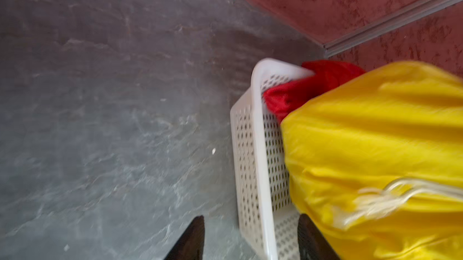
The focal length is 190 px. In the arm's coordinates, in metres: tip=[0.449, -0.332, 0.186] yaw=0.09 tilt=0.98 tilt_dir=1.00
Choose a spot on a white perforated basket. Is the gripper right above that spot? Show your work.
White perforated basket: at (268, 214)
Where the gripper would land: (147, 194)
Offset right in the picture ~ 0.098 m
Offset up in the picture ~ -0.020 m
Picture right, in the arm's axes = (cos(yaw), sin(yaw)) = (cos(0.09), sin(0.09)) = (0.996, 0.090)
Picture up, in the arm's axes = (-sin(yaw), cos(yaw)) = (-0.090, 0.996)
Move = offset right * picture right + offset up * picture up = 0.098 * (0.996, 0.090) + (-0.020) * (-0.090, 0.996) = (0.099, -0.011) m
New position = tip + move = (0.449, -0.332) + (0.099, -0.011) = (0.548, -0.343) m
Length of the move = sqrt(0.099**2 + (-0.011)**2) = 0.100 m
Lined up (within 0.02 m)? 0.100 >= 0.02, so no
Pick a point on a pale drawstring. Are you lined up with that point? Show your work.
Pale drawstring: at (377, 202)
Where the gripper would land: (147, 194)
Offset right in the picture ~ 0.178 m
Offset up in the picture ~ -0.007 m
Picture right, in the arm's axes = (cos(yaw), sin(yaw)) = (cos(0.09), sin(0.09)) = (0.996, 0.090)
Picture up, in the arm's axes = (-sin(yaw), cos(yaw)) = (-0.090, 0.996)
Move = offset right * picture right + offset up * picture up = 0.178 * (0.996, 0.090) + (-0.007) * (-0.090, 0.996) = (0.178, 0.009) m
New position = tip + move = (0.449, -0.332) + (0.178, 0.009) = (0.627, -0.323) m
Length of the move = sqrt(0.178**2 + 0.009**2) = 0.178 m
Lined up (within 0.02 m)? 0.178 >= 0.02, so no
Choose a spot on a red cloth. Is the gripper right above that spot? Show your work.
Red cloth: at (285, 97)
Where the gripper would land: (147, 194)
Offset right in the picture ~ 0.148 m
Offset up in the picture ~ 0.124 m
Picture right, in the arm's axes = (cos(yaw), sin(yaw)) = (cos(0.09), sin(0.09)) = (0.996, 0.090)
Picture up, in the arm's axes = (-sin(yaw), cos(yaw)) = (-0.090, 0.996)
Move = offset right * picture right + offset up * picture up = 0.148 * (0.996, 0.090) + 0.124 * (-0.090, 0.996) = (0.136, 0.137) m
New position = tip + move = (0.449, -0.332) + (0.136, 0.137) = (0.585, -0.195) m
Length of the move = sqrt(0.136**2 + 0.137**2) = 0.193 m
Lined up (within 0.02 m)? 0.193 >= 0.02, so no
